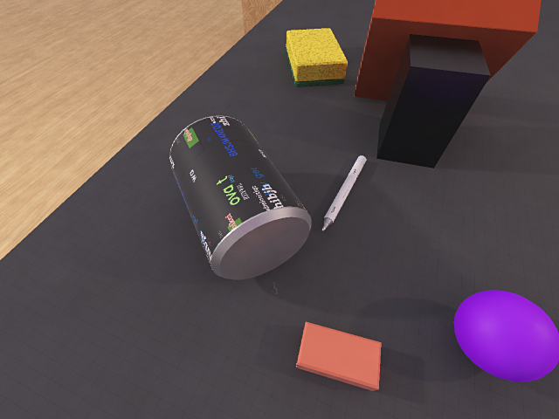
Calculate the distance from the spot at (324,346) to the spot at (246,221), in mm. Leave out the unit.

90

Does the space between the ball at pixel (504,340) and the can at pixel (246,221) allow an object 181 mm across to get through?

No.

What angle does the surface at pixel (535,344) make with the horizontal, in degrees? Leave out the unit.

24

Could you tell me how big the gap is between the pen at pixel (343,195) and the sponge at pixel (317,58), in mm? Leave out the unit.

145

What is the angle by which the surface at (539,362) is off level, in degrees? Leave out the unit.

48

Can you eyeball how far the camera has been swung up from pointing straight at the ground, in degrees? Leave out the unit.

36

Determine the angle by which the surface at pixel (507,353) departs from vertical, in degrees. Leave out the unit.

39

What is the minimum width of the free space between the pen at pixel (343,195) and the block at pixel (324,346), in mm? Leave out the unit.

78

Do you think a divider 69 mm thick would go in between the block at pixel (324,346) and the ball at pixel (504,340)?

No.

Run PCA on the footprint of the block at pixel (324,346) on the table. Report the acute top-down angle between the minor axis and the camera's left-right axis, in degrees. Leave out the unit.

74

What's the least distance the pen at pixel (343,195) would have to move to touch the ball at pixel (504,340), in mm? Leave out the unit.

105

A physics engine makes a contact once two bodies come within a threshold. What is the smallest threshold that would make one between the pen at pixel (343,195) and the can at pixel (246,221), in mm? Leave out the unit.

27

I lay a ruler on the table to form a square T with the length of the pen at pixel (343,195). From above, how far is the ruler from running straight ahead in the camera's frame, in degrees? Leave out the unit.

61

